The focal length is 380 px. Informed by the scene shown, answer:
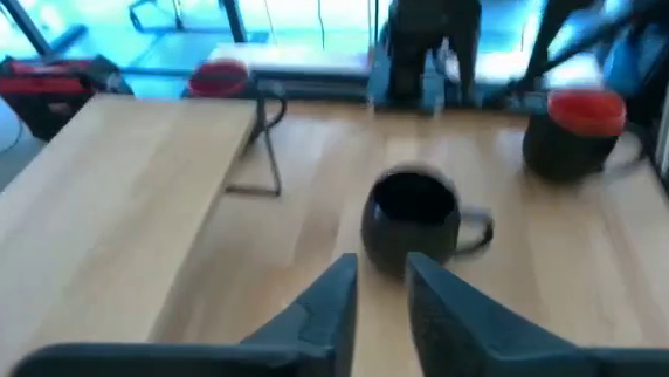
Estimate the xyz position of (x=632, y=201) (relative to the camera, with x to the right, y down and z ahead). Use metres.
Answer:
(0.394, 0.018, 0.485)

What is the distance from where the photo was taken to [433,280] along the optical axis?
0.084m

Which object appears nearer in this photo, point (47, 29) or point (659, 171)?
point (659, 171)

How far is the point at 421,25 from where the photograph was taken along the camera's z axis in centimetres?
52.9

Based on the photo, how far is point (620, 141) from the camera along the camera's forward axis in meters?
0.563

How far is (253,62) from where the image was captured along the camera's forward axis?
2.416ft

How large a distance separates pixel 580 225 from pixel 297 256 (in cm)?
35.6

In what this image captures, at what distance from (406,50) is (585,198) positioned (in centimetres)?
32.6

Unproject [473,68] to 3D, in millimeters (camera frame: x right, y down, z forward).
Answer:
(104, -90, 283)

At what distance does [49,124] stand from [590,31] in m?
2.074

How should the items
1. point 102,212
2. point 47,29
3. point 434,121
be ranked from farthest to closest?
1. point 47,29
2. point 434,121
3. point 102,212

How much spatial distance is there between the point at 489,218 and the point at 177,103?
0.398 metres

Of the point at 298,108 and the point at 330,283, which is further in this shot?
the point at 298,108

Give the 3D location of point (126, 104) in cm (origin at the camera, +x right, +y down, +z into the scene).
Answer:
(-23.1, -9.3, 42.9)

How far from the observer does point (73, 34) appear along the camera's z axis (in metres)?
2.528

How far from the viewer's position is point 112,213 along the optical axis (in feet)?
1.056

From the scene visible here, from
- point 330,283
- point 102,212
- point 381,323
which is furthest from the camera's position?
point 381,323

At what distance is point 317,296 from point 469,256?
1.335 feet

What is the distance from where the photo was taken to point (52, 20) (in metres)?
2.654

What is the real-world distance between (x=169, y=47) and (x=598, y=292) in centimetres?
256.0

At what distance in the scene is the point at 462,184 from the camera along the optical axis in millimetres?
521

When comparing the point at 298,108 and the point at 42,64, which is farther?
the point at 42,64

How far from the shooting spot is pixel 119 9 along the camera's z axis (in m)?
2.754
